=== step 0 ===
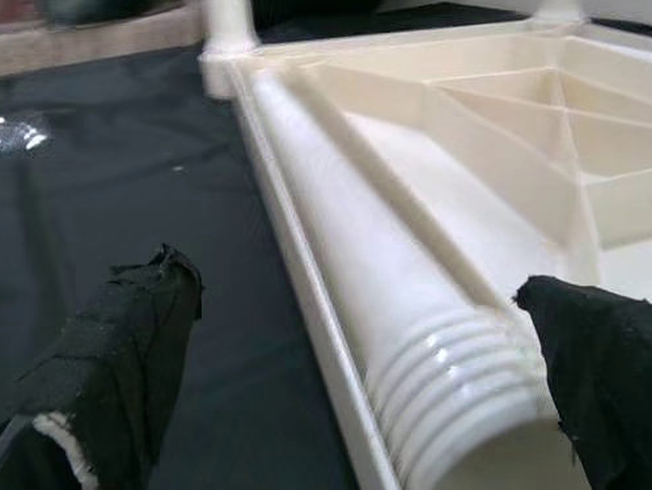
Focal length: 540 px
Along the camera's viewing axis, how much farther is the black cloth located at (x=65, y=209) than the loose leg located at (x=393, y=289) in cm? 16.3 cm
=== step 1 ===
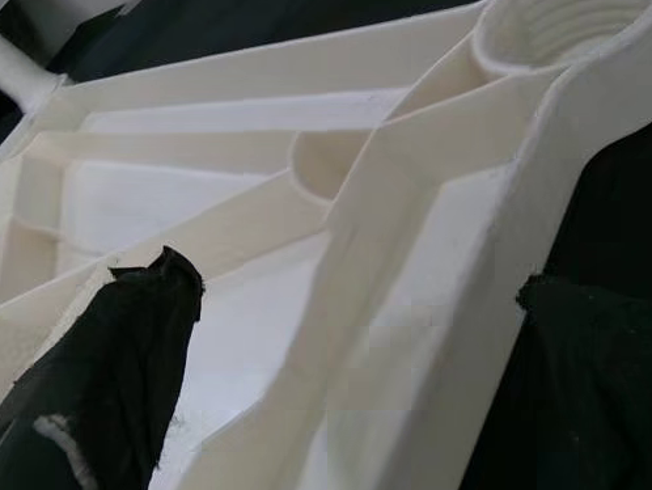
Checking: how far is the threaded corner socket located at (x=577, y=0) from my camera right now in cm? 15.4 cm
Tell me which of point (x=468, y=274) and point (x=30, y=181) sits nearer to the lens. point (x=468, y=274)
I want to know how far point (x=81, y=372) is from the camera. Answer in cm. 6.4 cm
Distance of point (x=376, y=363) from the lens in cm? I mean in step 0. 12.2 cm
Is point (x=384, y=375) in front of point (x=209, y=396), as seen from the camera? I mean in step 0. yes
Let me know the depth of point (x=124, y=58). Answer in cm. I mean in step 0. 60.7 cm
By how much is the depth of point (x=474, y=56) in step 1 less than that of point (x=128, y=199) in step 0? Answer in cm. 15.4 cm
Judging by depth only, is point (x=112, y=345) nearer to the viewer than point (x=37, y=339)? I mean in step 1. yes
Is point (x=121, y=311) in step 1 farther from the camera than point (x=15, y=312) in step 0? no
